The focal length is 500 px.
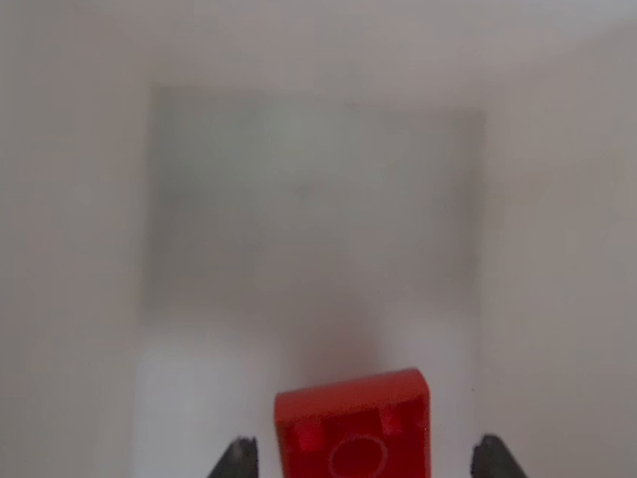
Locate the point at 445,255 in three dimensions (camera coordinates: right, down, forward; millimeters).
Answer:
(39, 4, 151)

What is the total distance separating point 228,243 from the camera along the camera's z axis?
148mm

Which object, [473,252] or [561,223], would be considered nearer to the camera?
[561,223]

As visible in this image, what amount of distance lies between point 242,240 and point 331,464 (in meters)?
0.07

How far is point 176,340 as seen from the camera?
0.15 meters

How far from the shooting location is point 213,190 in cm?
14.8

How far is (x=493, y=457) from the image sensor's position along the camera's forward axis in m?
0.09

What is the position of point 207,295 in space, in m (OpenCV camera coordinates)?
(-0.031, 0.014, 0.149)

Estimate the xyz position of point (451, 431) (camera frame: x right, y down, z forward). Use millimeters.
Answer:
(40, 53, 153)

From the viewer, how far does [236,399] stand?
0.492ft

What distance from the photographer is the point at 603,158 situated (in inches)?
3.50

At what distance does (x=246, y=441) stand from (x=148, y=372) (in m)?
0.06

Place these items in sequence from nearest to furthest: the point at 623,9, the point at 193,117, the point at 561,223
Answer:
the point at 623,9, the point at 561,223, the point at 193,117

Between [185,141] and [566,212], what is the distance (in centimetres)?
10.3

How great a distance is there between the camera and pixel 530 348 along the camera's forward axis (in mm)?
121

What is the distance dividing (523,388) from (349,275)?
5.5 centimetres

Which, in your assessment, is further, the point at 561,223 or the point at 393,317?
the point at 393,317

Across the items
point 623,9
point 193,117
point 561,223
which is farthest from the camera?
point 193,117

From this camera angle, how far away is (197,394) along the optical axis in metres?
0.15

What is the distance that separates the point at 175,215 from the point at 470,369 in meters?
0.10

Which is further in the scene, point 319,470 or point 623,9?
point 319,470

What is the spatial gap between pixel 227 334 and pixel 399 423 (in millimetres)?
63

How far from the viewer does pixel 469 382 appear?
0.15m
